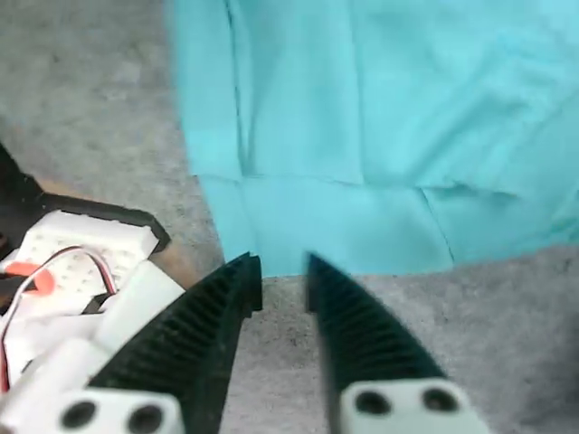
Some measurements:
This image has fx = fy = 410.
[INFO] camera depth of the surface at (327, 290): 0.11 m
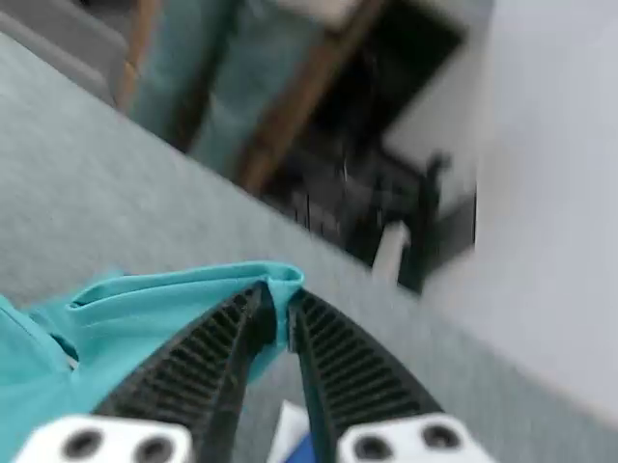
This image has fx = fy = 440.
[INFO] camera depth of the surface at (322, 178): 1.73 m
